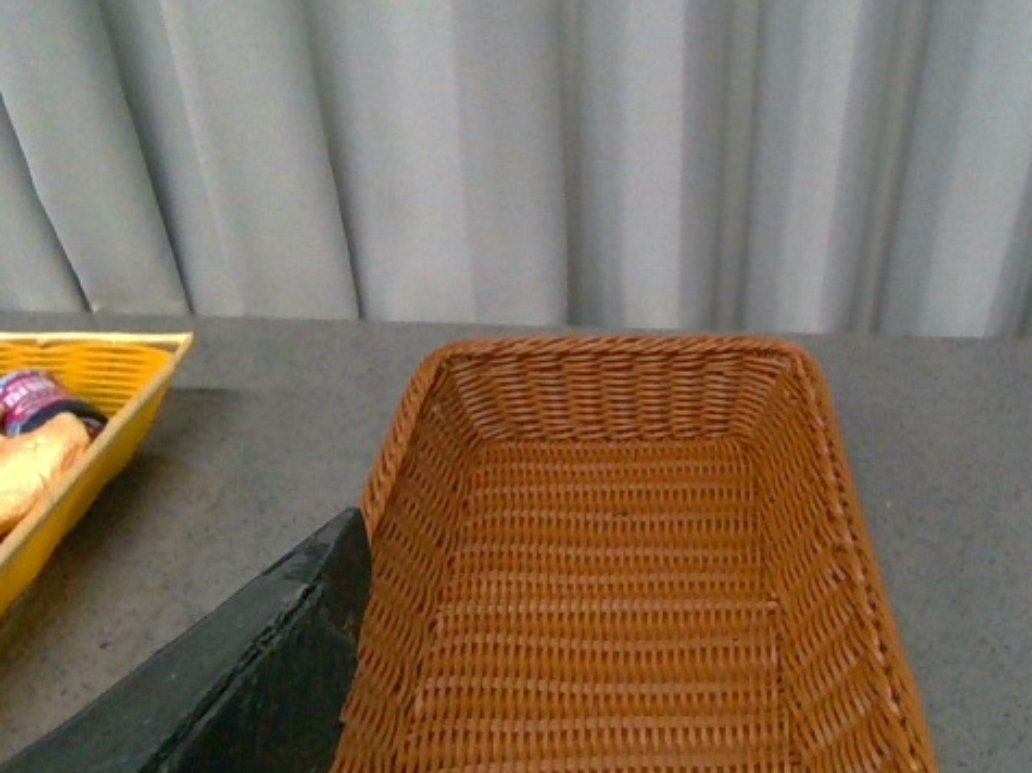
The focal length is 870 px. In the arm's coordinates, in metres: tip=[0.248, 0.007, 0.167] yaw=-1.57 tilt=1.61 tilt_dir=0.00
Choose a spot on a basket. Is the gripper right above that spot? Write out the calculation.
Basket: pixel (398, 461)
Spot straight below the gripper: below the picture
Error right in the picture ≈ -0.136 m
Error up in the picture ≈ 0.288 m
Picture right, in the arm's axes = (cos(yaw), sin(yaw)) = (cos(-1.57), sin(-1.57)) = (0.001, -1.000)
Picture up, in the arm's axes = (-sin(yaw), cos(yaw)) = (1.000, 0.001)
Move = error right × picture right + error up × picture up = -0.136 × (0.001, -1.000) + 0.288 × (1.000, 0.001) = (0.288, 0.136) m
New position = tip + move = (0.248, 0.007) + (0.288, 0.136) = (0.536, 0.143) m
Length of the move = √(0.288² + 0.136²) = 0.318 m
Lined up (within 0.02 m)? 0.318 ≥ 0.02, so no
